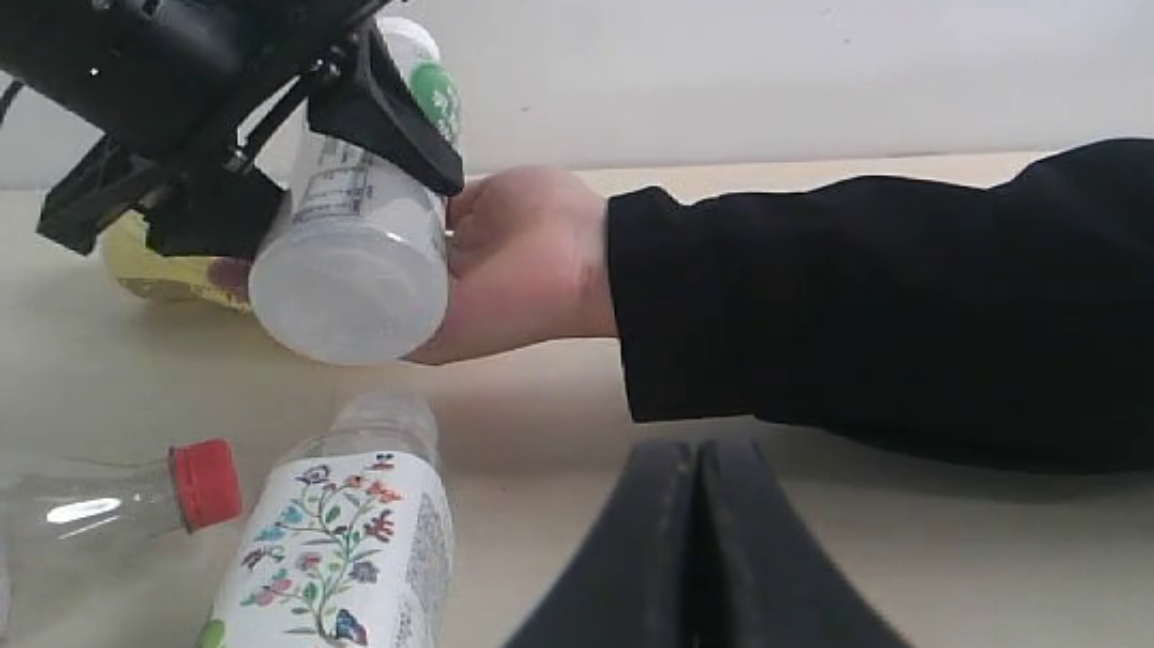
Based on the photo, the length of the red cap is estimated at 3 centimeters.
